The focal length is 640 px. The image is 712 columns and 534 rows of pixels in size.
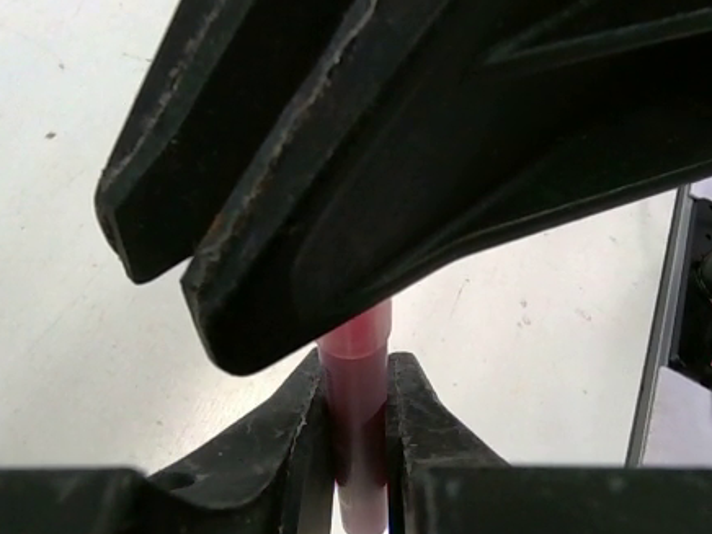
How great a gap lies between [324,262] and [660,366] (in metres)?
0.50

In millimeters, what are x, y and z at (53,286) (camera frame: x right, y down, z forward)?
(-194, 13, 421)

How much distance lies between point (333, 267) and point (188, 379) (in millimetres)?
363

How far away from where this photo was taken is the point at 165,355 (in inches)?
16.23

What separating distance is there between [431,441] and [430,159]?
4.3 centimetres

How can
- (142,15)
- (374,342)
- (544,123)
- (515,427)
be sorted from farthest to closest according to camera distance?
(142,15), (515,427), (374,342), (544,123)

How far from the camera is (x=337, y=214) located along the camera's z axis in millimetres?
61

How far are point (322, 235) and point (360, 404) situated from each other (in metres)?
0.06

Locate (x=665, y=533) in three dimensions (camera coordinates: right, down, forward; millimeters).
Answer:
(16, 13, 31)

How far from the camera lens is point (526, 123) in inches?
3.00

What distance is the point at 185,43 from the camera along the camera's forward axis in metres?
0.07

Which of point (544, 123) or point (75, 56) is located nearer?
point (544, 123)

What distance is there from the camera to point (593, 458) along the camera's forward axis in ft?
1.43

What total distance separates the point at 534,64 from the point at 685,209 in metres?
0.61

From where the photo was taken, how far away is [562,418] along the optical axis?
0.45 meters

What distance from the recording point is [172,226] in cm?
7.6

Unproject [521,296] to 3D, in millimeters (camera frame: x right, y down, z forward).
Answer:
(131, 23, 498)

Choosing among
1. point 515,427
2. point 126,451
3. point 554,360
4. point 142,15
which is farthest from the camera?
point 142,15

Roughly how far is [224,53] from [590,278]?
19.83 inches

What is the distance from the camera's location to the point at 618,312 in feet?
1.68

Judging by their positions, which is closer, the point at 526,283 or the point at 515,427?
the point at 515,427

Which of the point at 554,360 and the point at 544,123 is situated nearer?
the point at 544,123

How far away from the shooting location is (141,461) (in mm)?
373
